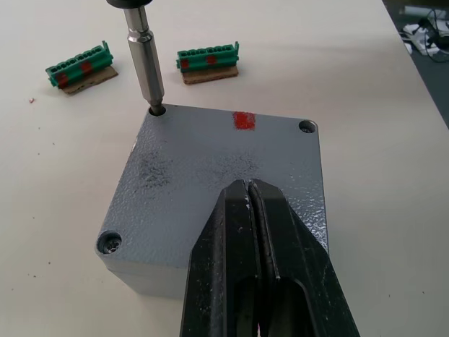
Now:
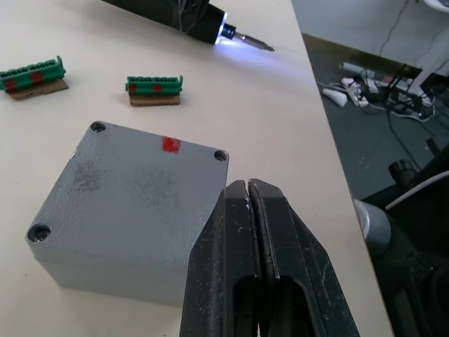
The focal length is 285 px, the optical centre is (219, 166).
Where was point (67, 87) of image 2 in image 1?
[116, 73]
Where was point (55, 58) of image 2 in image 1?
[100, 43]
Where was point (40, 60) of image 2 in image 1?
[87, 49]
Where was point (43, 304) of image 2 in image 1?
[124, 313]
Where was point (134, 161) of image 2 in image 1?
[205, 145]
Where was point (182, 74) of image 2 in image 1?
[237, 40]
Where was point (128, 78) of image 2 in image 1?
[179, 53]
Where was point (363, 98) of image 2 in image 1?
[432, 45]
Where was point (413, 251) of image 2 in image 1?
out of view
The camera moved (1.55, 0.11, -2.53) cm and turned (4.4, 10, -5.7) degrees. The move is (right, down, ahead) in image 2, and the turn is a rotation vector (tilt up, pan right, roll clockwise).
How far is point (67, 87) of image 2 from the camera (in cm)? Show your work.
Match in image 1: (116, 73)
Lens distortion: small
Corrected for the turn = (116, 73) rotated by (-4.4, -10, 5.7) degrees = (68, 78)
Parallax in y = 78 - 87 = -9 px, too small to triangulate
Depth ≈ 22.0 cm
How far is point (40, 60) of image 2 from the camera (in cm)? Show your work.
Match in image 1: (87, 49)
Lens distortion: small
Corrected for the turn = (87, 49) rotated by (-4.4, -10, 5.7) degrees = (39, 48)
Parallax in y = 48 - 60 = -12 px
Pixels from centre = 48 - 166 = -118 px
Depth = (focal length · move down - pixels from centre · move ahead) / parallax = (285 · 0.11 - (-118) · (-2.53)) / (-12) = (31.35 - 298.54) / (-12) = -267.19 / (-12) = 22.3 cm
